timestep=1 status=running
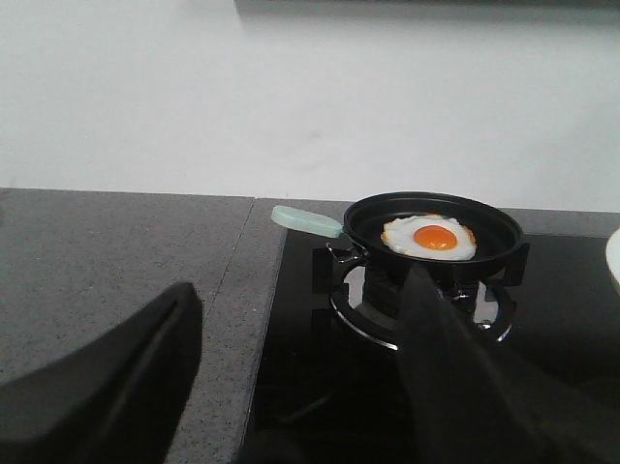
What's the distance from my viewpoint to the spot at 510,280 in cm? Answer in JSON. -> {"result_cm": 50.2}
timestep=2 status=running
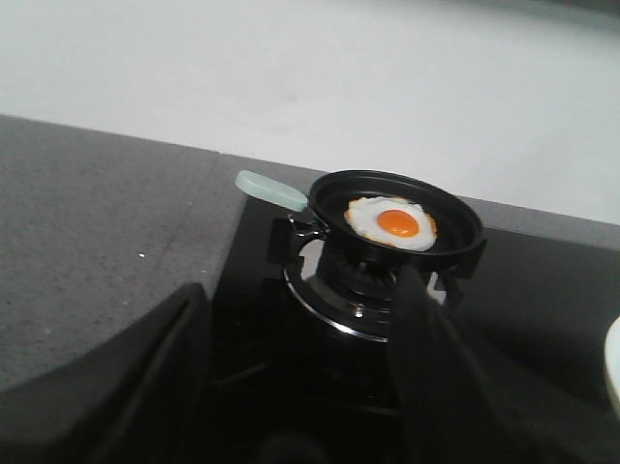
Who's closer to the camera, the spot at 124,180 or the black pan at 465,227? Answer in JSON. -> {"result": "black pan at 465,227"}
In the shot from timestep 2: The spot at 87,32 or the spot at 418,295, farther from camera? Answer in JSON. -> {"result": "spot at 87,32"}
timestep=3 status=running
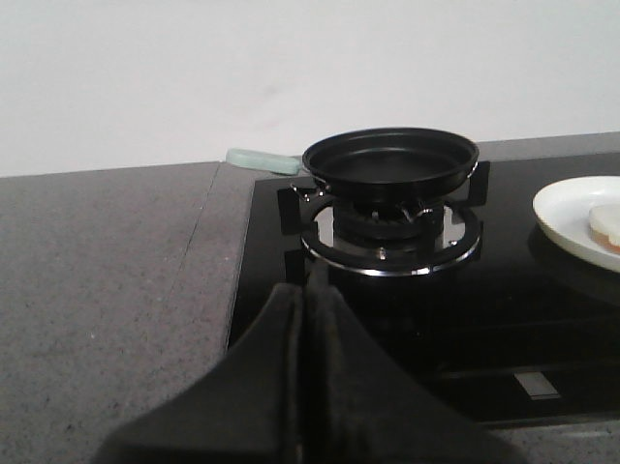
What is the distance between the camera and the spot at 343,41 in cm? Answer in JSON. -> {"result_cm": 66.8}
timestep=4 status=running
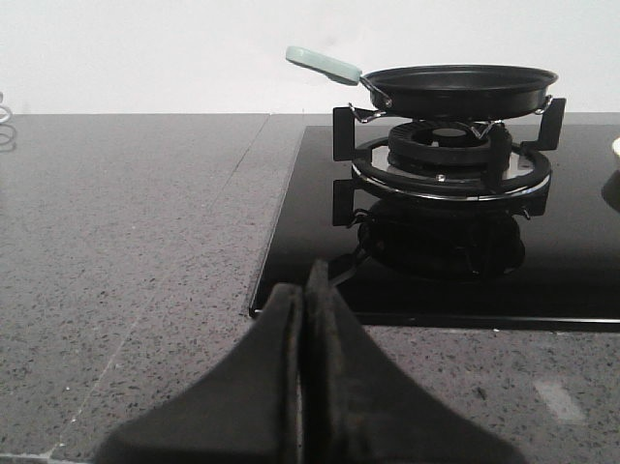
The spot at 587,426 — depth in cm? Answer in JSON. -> {"result_cm": 18.5}
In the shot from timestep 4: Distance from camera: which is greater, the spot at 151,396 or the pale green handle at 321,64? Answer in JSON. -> {"result": "pale green handle at 321,64"}
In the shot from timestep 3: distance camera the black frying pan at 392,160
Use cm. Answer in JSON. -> {"result_cm": 51.7}
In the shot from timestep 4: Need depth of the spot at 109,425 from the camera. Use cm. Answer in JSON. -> {"result_cm": 20.2}
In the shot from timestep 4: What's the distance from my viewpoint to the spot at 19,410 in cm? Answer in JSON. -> {"result_cm": 19.8}
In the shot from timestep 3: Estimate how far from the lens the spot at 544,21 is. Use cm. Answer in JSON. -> {"result_cm": 67.4}
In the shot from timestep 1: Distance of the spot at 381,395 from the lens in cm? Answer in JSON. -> {"result_cm": 37.0}
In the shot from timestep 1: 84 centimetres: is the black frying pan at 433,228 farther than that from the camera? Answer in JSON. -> {"result": false}
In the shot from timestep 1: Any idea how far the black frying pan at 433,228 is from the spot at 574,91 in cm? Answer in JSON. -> {"result_cm": 36.2}
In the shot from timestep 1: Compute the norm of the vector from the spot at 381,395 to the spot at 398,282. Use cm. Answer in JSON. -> {"result_cm": 11.2}
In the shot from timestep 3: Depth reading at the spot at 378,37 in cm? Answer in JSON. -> {"result_cm": 66.9}
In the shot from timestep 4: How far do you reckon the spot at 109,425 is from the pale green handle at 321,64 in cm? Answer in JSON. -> {"result_cm": 28.2}
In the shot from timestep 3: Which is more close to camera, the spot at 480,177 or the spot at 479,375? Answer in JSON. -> {"result": "spot at 479,375"}
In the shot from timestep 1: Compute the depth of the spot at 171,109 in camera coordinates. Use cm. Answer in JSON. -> {"result_cm": 69.3}
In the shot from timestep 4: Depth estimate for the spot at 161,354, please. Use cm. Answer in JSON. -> {"result_cm": 22.8}
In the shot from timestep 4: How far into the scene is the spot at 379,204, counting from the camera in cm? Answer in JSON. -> {"result_cm": 38.6}
